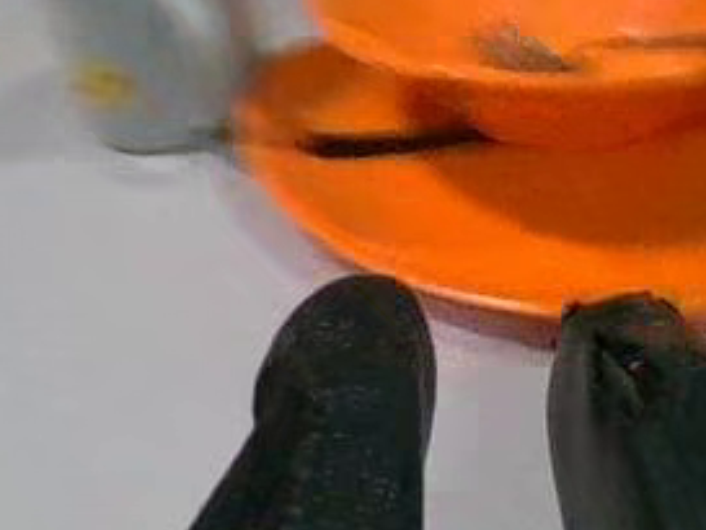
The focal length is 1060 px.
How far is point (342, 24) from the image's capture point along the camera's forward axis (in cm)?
34.7

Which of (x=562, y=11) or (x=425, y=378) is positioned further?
(x=562, y=11)

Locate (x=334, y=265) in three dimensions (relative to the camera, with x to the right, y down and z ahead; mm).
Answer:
(-5, 0, 327)

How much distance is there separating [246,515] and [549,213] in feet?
0.900

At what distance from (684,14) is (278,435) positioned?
34.4 centimetres

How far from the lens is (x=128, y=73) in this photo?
389 mm

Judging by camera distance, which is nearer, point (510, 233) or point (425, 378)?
point (425, 378)

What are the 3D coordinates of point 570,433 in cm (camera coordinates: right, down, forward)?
(1.8, 1.4, 8.8)

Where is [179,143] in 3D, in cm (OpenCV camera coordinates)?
(-6.5, -4.6, 40.0)

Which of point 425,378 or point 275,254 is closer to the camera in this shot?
point 425,378

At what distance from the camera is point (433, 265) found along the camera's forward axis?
30.8 cm

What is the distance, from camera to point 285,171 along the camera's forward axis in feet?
1.171

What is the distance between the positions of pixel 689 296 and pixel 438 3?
0.165 m

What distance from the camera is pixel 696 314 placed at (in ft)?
0.919

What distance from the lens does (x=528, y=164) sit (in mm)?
352

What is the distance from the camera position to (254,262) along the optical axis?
13.14 inches

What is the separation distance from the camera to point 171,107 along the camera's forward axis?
0.393m

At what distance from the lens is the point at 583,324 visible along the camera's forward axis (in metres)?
0.088

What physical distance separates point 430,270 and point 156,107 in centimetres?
14.5

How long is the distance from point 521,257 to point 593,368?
0.776 feet

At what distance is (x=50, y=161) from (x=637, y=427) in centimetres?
36.3
